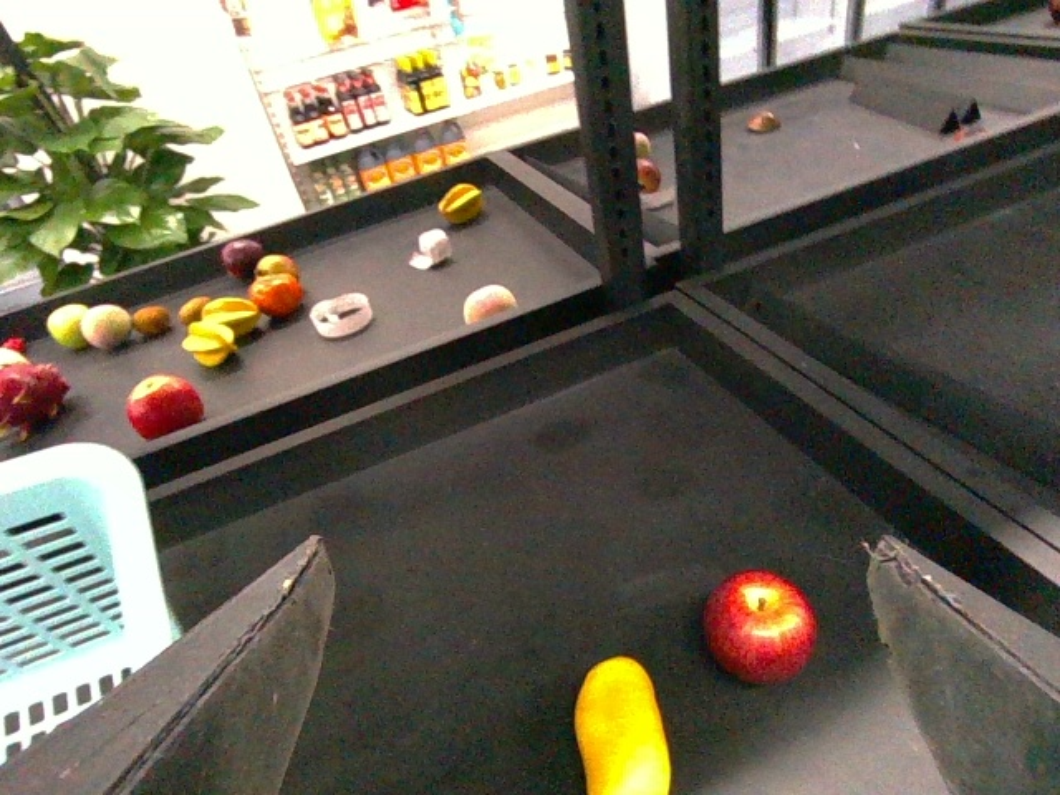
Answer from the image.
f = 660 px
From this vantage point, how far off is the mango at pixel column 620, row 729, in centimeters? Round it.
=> 45
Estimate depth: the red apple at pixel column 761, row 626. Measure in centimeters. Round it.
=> 47
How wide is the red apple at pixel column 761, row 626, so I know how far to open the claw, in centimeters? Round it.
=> 8
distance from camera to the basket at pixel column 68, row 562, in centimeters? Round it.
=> 40
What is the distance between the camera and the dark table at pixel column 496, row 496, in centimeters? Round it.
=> 72
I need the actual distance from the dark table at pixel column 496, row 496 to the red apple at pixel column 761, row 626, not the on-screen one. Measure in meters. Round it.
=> 0.33
